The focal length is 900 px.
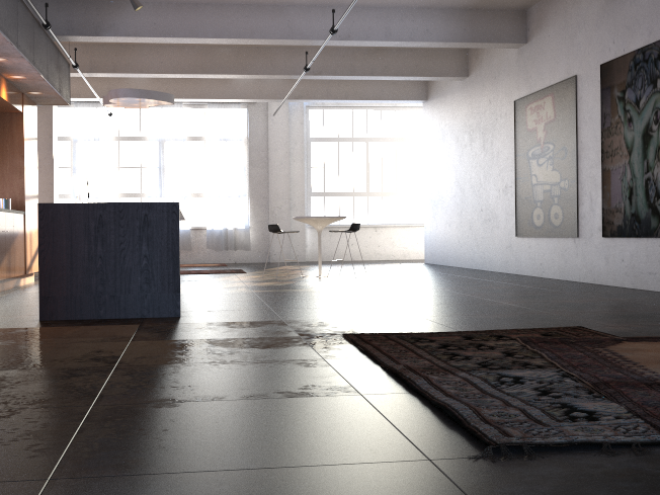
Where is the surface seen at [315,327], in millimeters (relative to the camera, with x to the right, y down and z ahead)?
(-106, 578, 6496)

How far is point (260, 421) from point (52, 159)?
15.7 metres

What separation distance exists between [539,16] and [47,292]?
854 centimetres

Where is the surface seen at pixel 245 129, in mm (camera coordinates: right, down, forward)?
(-2020, -2826, 21328)

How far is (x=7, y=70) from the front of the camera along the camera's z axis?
35.5 ft

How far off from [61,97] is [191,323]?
730 cm

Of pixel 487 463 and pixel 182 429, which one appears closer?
pixel 487 463

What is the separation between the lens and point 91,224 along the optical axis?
24.2 feet

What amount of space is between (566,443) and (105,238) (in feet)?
17.4

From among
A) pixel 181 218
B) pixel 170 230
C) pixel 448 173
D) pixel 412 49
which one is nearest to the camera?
pixel 170 230

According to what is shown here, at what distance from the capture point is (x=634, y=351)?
4.73 m

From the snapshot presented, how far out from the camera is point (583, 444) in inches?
112

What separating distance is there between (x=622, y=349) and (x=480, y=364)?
0.89 metres

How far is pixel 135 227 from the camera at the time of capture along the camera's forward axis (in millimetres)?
7414

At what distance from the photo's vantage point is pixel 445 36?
519 inches

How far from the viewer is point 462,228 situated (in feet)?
55.0

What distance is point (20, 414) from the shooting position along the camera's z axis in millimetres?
3449

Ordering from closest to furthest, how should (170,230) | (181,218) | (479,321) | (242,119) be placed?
(479,321), (170,230), (181,218), (242,119)

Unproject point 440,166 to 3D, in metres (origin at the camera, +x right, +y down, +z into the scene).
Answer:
(2.24, -1.64, 18.12)

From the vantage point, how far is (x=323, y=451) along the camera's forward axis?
280cm

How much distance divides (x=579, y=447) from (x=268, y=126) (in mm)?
18811

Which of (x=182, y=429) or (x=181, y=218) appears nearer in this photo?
(x=182, y=429)

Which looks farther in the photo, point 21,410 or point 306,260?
point 306,260
